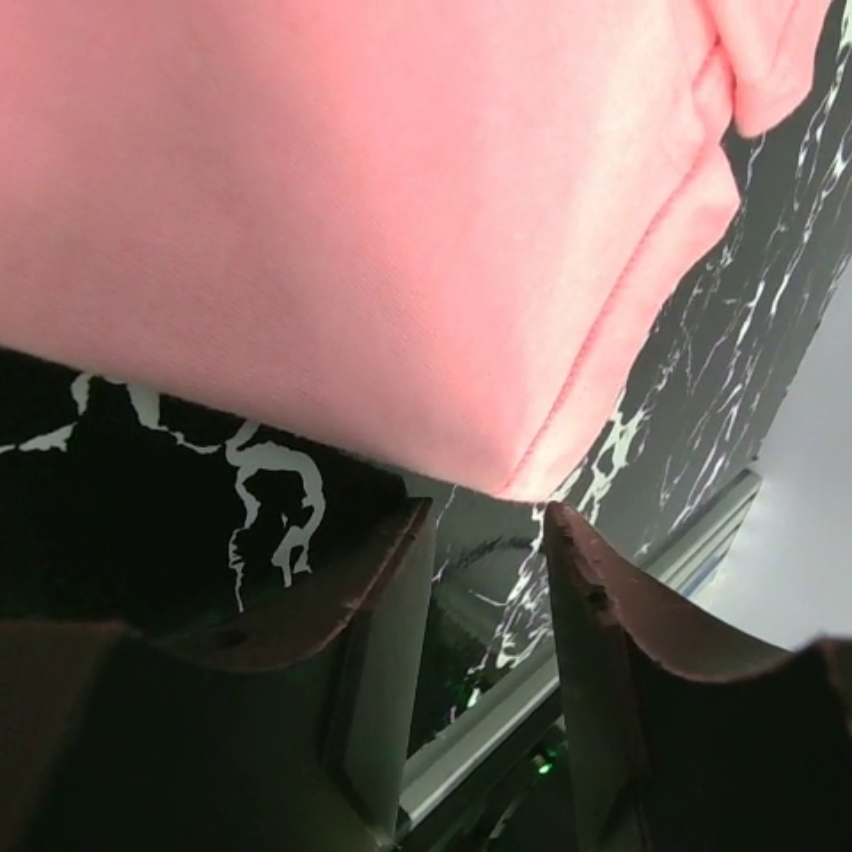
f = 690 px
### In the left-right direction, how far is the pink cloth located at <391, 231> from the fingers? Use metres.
From here, 0.013 m to the left.

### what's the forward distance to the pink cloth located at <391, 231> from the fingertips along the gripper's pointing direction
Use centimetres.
It's 0.6 cm.

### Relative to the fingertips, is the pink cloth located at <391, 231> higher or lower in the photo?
In the photo, the pink cloth located at <391, 231> appears higher than the fingertips.

